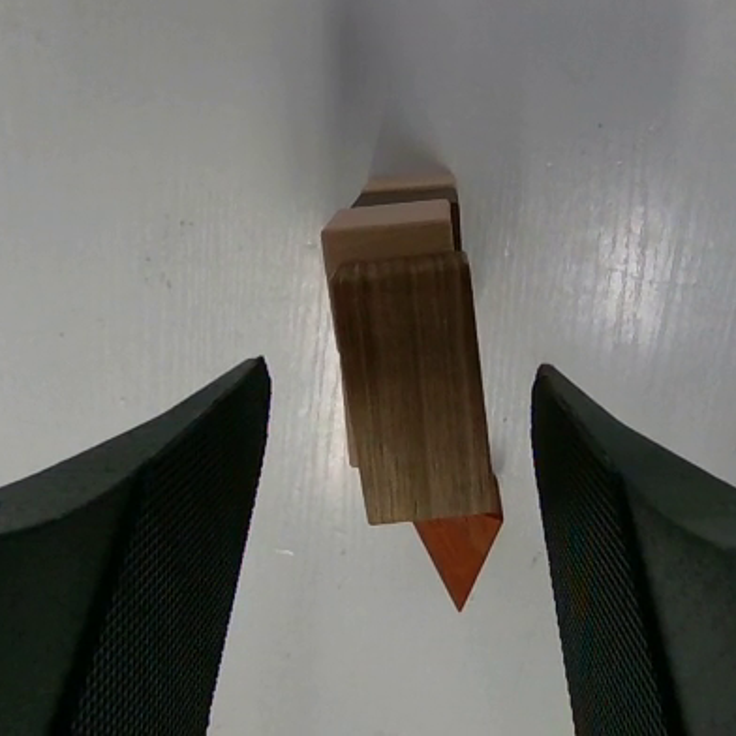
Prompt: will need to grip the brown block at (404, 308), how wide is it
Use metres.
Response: 0.030 metres

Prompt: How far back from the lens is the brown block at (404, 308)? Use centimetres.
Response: 15.6 centimetres

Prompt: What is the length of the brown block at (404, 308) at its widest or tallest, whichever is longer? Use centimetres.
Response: 6.0 centimetres

